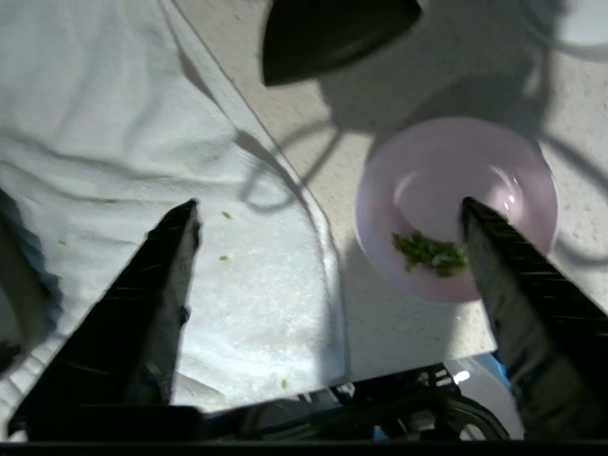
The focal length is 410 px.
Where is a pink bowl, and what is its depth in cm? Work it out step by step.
Pixel: (439, 171)
Edges: (369, 261), (538, 149)
Size in the image = sqrt((538 - 369)^2 + (261 - 149)^2) = 203 px
Actual size ≈ 12.5 cm
Distance = focal length * actual size / size in the image = 410 * 12.5 / 203 = 25.2 cm
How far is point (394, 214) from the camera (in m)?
0.294
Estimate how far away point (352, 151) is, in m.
0.303
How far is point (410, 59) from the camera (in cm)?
26.8
